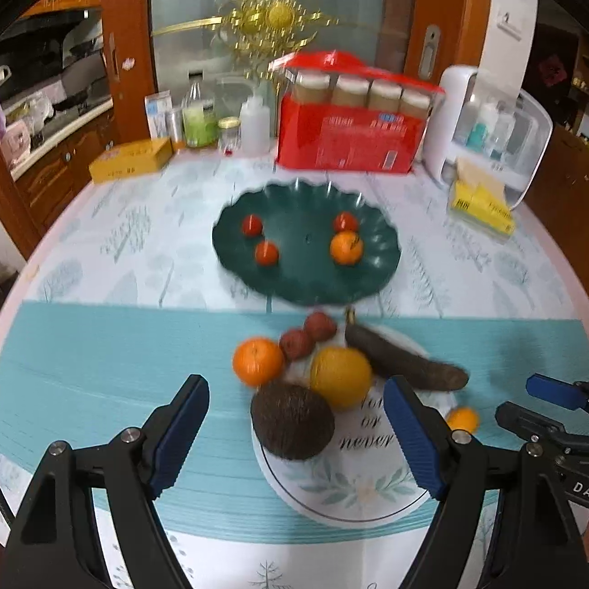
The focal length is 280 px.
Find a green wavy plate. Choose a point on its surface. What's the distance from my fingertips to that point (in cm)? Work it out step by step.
Where the fingertips would meet: at (292, 379), depth ~ 13.1 cm
Green wavy plate: at (298, 213), depth ~ 39.5 cm
Forward = object depth - fingertip depth = 39.5 - 13.1 = 26.4 cm
Right of the fingertips ~ 0.8 cm
Down from the fingertips ~ -17.2 cm
Straight-line distance = sqrt(forward**2 + right**2 + down**2) = sqrt(26.4**2 + 0.8**2 + (-17.2)**2) = 31.5 cm
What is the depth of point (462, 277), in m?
0.350
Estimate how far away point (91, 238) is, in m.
0.362
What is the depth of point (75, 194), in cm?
112.0
